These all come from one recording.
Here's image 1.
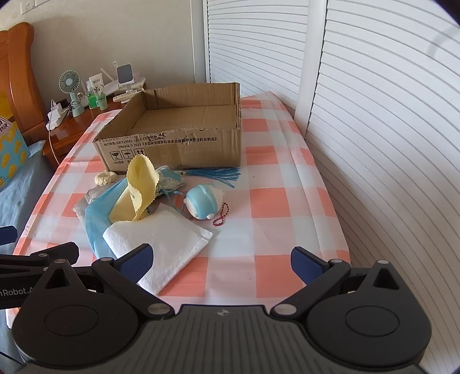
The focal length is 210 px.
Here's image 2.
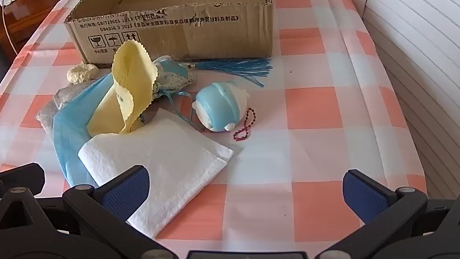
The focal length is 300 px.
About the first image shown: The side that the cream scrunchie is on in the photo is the left.
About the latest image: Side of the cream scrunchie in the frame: left.
